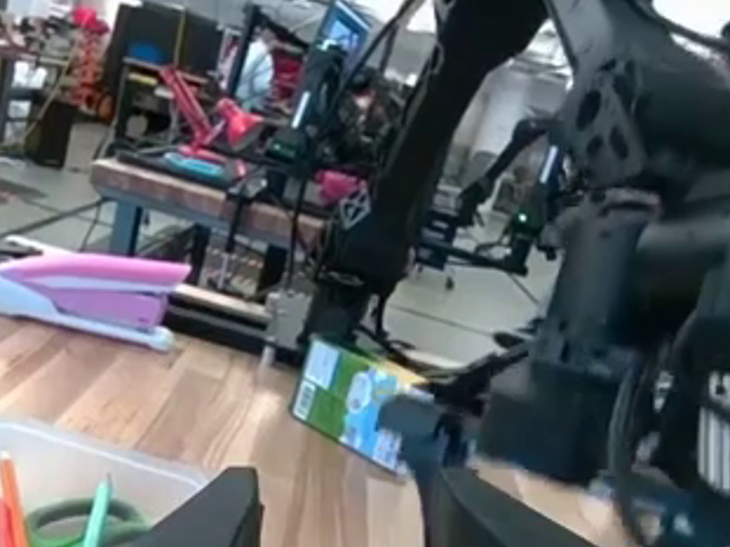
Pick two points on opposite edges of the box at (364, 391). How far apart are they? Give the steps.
True size ≈ 7.2 cm
Edges: (346, 445), (375, 359)
Size in pixels = √((375 − 346)² + (445 − 359)²) = 91 px
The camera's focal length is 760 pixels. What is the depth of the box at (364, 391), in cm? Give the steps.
Depth = focal length × true size ÷ size in pixels = 760 × 7.2 ÷ 91 = 60.1 cm
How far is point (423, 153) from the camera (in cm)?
65.9
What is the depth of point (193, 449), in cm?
52.2
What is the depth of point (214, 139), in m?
2.07
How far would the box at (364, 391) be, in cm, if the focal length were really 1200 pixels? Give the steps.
Depth = focal length × true size ÷ size in pixels = 1200 × 7.2 ÷ 91 = 94.9 cm
